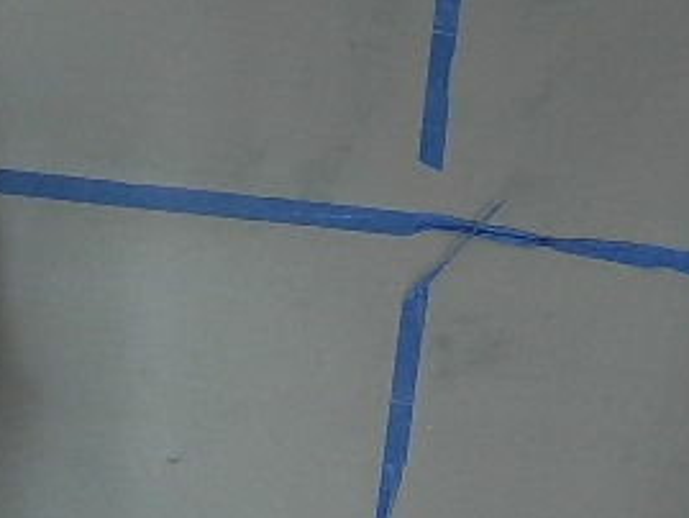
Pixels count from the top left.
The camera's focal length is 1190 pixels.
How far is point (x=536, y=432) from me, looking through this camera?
Looks like 49.4 cm.
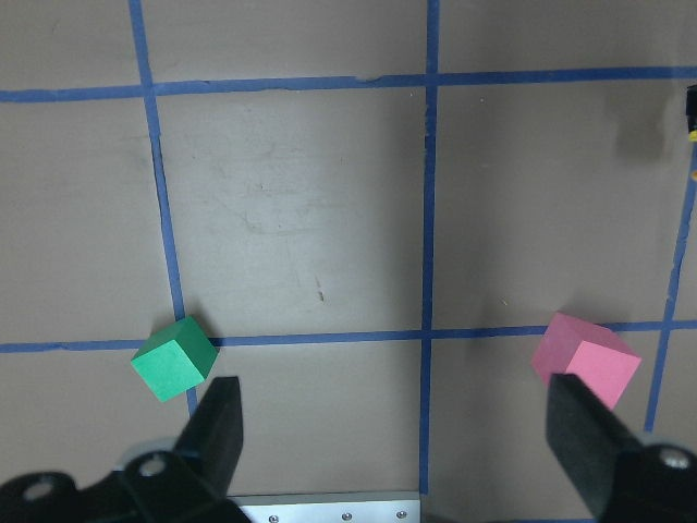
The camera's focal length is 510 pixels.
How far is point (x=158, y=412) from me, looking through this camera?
Looks like 52.8 cm.
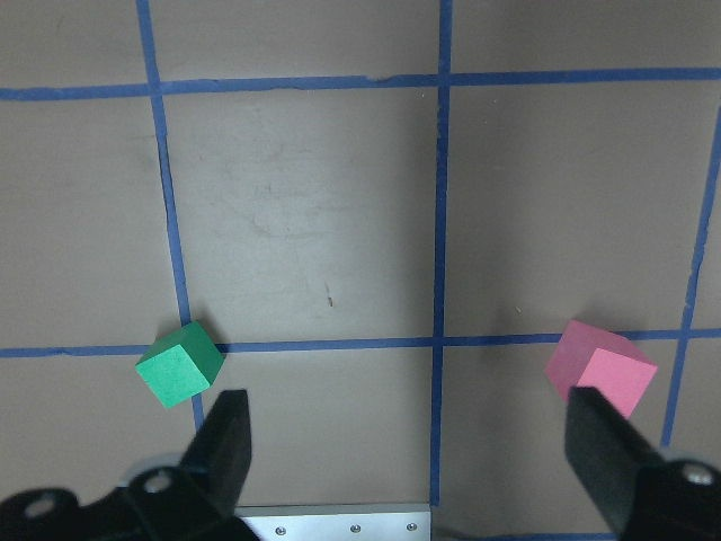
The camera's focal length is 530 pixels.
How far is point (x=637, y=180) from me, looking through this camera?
Looks like 46.3 cm.
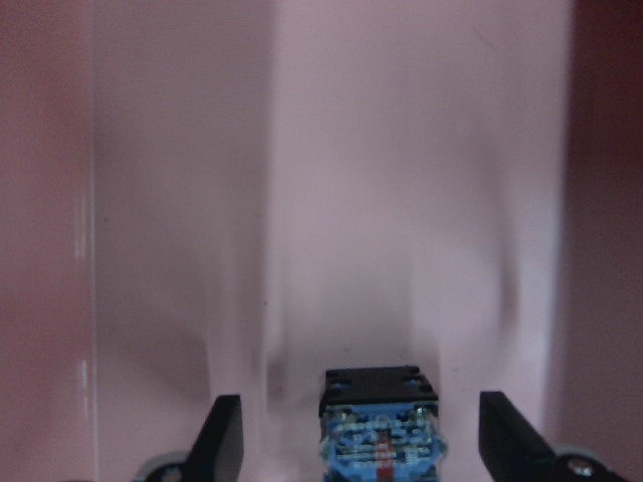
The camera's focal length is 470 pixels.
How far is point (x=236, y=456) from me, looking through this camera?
Looks like 14.0 cm.
